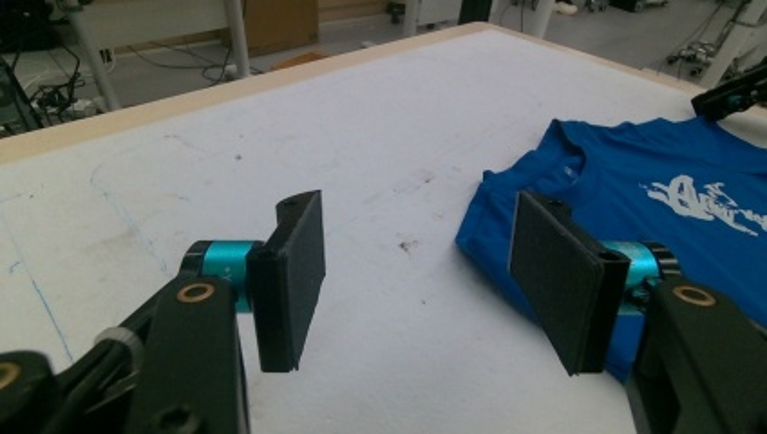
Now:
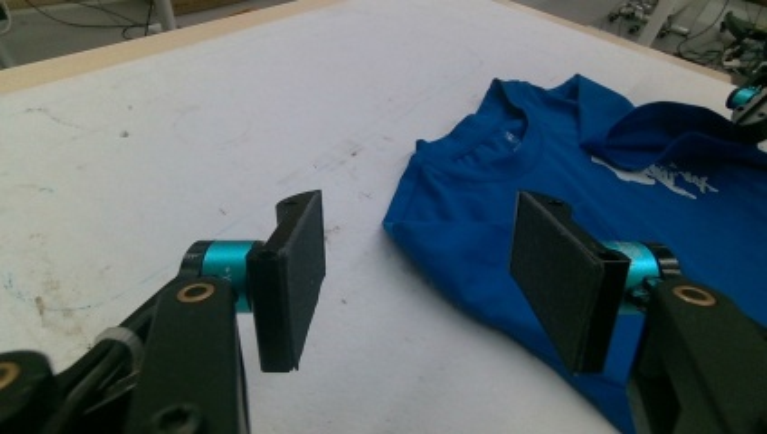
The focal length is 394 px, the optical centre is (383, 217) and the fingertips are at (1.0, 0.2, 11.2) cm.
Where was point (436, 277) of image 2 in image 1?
[503, 287]
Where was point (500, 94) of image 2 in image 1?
[558, 133]
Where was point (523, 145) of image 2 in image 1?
[581, 179]
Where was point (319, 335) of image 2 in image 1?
[392, 333]
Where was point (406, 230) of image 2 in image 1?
[478, 246]
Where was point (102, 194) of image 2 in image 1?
[225, 204]
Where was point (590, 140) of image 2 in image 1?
[647, 176]
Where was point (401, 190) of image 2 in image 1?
[471, 213]
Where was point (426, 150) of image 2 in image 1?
[492, 180]
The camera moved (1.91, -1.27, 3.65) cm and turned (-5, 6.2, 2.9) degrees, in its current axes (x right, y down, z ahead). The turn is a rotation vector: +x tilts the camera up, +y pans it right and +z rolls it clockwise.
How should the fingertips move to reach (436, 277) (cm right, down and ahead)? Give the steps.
Same point in image 1: (503, 287)
Lens distortion: small
Without the rotation = (503, 287) rotated by (5, -6.2, -2.9) degrees = (459, 246)
Disparity in y = 246 − 277 = -31 px
Pixels from centre = 246 − 217 = 29 px
Depth = (focal length × move down − pixels from centre × move ahead) ÷ disparity = (394 × (-1.27) − 29 × 3.65) ÷ (-31) = (-500.38 − 105.85) ÷ (-31) = -606.23 ÷ (-31) = 19.6 cm
Right of the camera = (x − centre x) × depth ÷ focal length = (436 − 383) × 19.6 ÷ 394 = 2.6 cm
Down from the camera = (y − centre y) × depth ÷ focal length = (277 − 217) × 19.6 ÷ 394 = 3.0 cm
From the fingertips = (right, down, depth) − fingertips = (2.6, 3.0, 19.6) − (1.0, 0.2, 11.2) = (1.6, 2.8, 8.4) cm
Between the fingers? no
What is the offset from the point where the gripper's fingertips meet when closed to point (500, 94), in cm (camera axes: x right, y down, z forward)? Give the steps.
Same point in image 1: (558, 133)
Lens distortion: small
Without the rotation = (558, 133) rotated by (5, -6.2, -2.9) degrees = (507, 93)
Disparity in x = 507 − 500 = 7 px, too small to triangulate
Depth ≈ 33.6 cm
Right of the camera = (x − centre x) × depth ÷ focal length = (500 − 383) × 33.6 ÷ 394 = 10.0 cm
Down from the camera = (y − centre y) × depth ÷ focal length = (94 − 217) × 33.6 ÷ 394 = -10.5 cm
From the fingertips = (right, down, depth) − fingertips = (10.0, -10.5, 33.6) − (1.0, 0.2, 11.2) = (9.0, -10.7, 22.4) cm
Between the fingers? no
